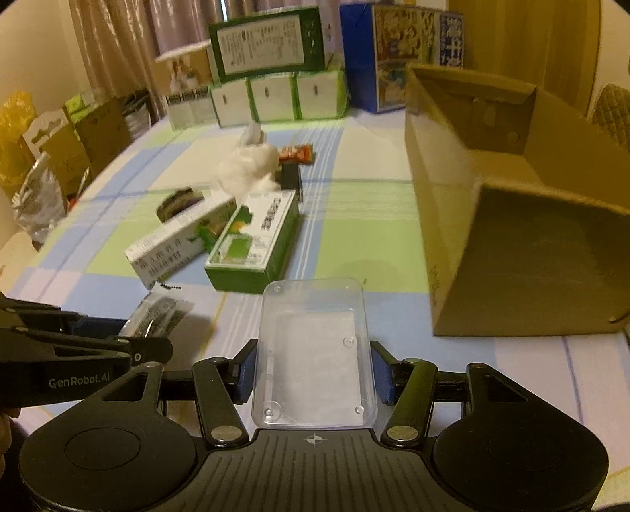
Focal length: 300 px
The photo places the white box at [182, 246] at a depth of 0.28 m.
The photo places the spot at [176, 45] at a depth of 1.20 m.
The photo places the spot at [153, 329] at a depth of 0.18 m.
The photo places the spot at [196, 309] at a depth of 0.25 m.
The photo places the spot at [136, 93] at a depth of 1.29 m.
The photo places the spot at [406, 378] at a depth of 0.10 m.
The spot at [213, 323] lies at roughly 0.24 m from the camera.
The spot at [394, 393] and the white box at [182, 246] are 0.25 m apart.
